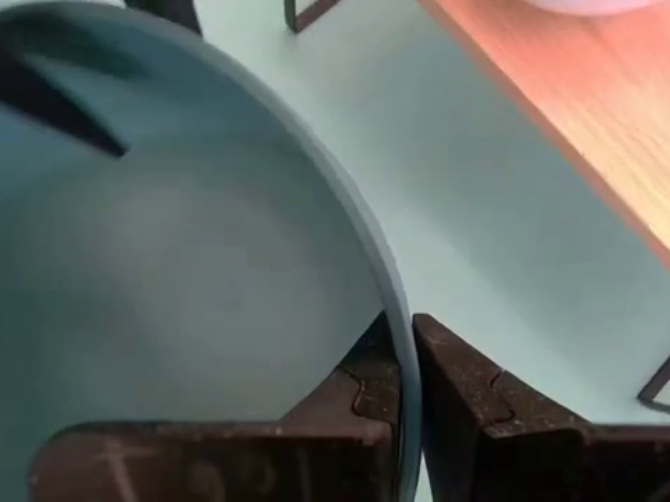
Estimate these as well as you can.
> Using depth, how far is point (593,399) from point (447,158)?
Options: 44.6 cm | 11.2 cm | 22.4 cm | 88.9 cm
22.4 cm
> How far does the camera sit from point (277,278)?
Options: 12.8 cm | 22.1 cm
12.8 cm
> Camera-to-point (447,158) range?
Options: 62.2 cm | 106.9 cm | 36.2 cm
36.2 cm
